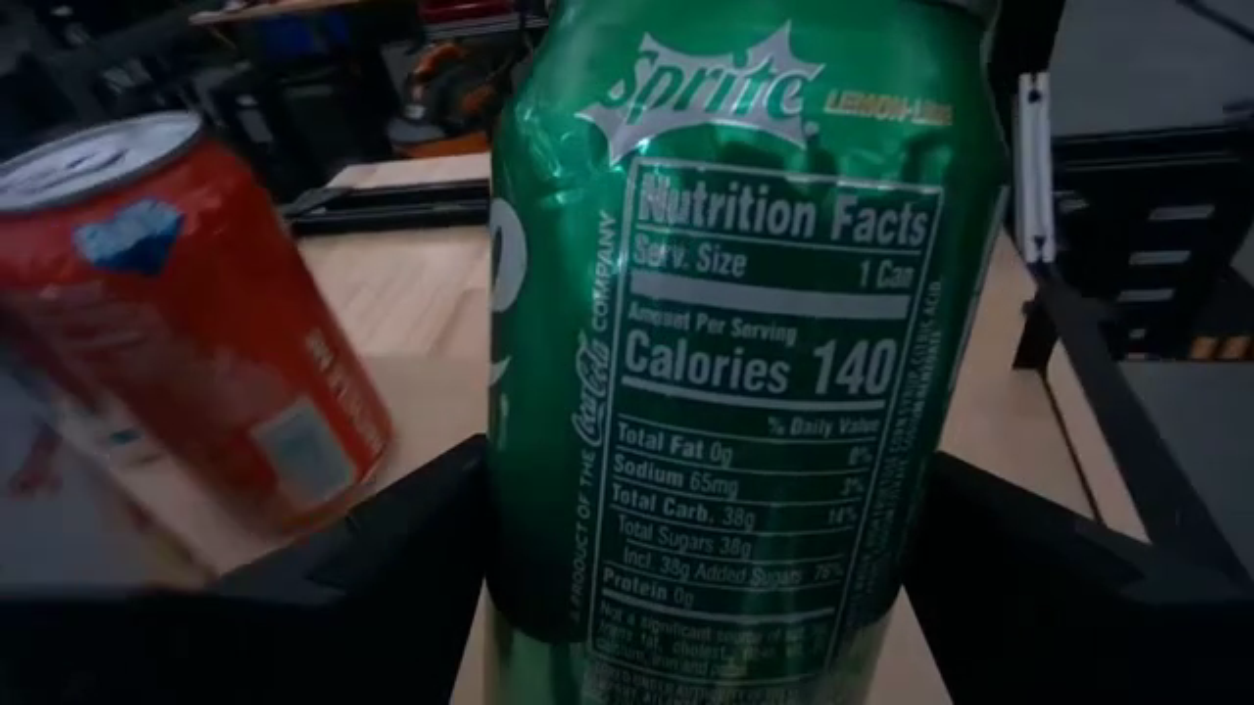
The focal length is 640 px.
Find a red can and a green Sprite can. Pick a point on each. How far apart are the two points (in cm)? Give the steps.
Red can: pixel (159, 290), depth: about 15.3 cm
Green Sprite can: pixel (751, 149), depth: about 6.4 cm
Gap in the image plane: about 12.7 cm
Depth gap = 15.3 - 6.4 = 8.9 cm
Total distance = sqrt(gap in the image plane^2 + depth gap^2) = sqrt(12.7^2 + 8.9^2) = 15.5 cm
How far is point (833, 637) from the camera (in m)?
0.09
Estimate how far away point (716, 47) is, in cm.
6.5
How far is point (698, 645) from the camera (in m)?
0.08
